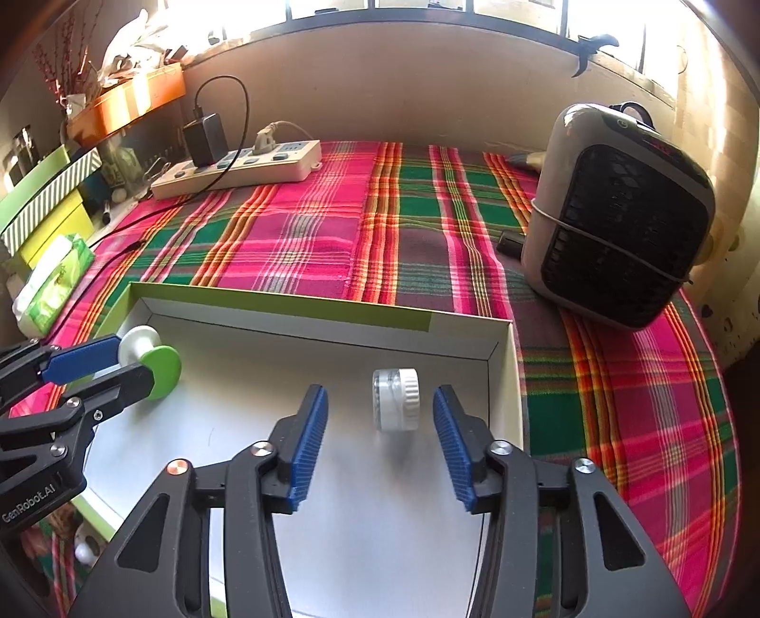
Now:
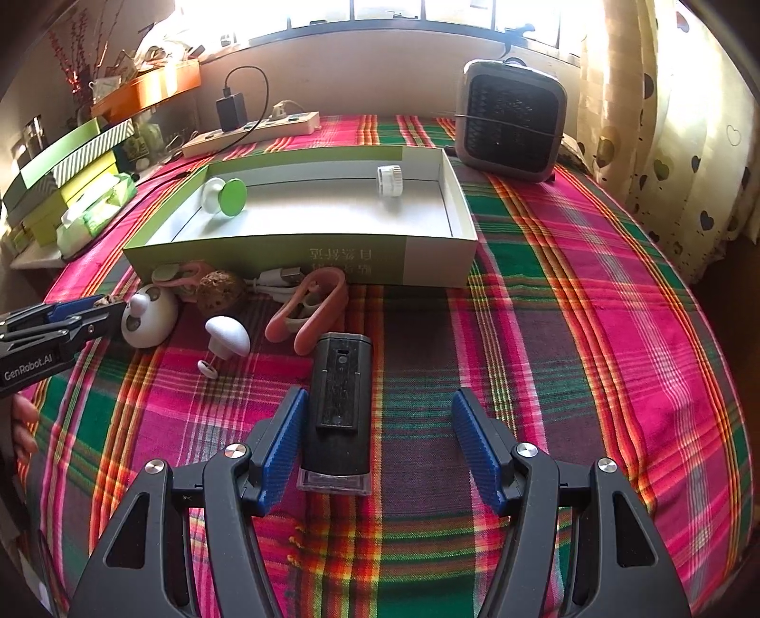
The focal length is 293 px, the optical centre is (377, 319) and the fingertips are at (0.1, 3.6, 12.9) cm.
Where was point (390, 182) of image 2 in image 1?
[396, 415]
